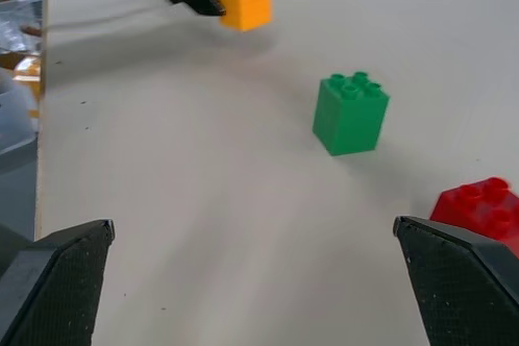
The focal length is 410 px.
Does the green cube seen at (352, 103) have a width above 18 mm? Reply YES or NO.
YES

Moving the red cube seen at (485, 207) horizontally to reach the green cube seen at (352, 103): right or left?
left

Where is the green cube seen at (352, 103) vertically in the frame compared to the red cube seen at (485, 207), up or down?
up

